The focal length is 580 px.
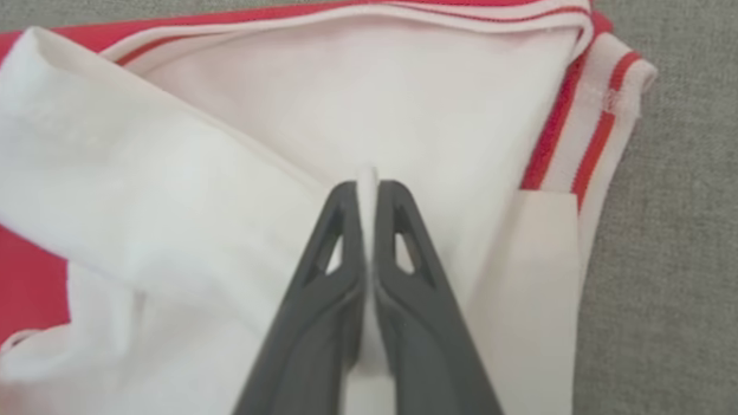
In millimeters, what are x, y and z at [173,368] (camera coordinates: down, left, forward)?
(33, 40, 125)

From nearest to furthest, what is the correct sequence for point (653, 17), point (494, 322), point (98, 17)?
point (494, 322) → point (653, 17) → point (98, 17)

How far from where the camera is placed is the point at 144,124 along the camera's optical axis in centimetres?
12.2

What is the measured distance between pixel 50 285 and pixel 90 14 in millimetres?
99

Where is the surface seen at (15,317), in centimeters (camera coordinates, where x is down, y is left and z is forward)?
(2.8, 9.0, 15.4)

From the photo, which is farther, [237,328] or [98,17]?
[98,17]

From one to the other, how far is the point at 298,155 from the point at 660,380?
0.090 m

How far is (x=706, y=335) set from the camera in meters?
0.119

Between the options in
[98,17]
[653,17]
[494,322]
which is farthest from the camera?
[98,17]

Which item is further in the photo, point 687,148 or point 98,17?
point 98,17

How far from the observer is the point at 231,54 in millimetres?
151

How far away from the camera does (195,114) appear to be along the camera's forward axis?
0.123 meters

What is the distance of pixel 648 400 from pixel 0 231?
168mm

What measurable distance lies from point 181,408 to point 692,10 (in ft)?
0.507

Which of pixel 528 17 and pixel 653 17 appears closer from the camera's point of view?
pixel 528 17

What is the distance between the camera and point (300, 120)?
0.461 feet

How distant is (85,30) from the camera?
0.574 ft

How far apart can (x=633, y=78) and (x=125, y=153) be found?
0.109 metres

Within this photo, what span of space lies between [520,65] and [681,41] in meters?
0.051

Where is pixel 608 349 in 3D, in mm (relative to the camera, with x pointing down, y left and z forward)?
(29, -50, 123)

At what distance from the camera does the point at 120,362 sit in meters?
0.128

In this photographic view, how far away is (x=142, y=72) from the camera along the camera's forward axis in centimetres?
15.2

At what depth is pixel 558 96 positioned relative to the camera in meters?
0.128
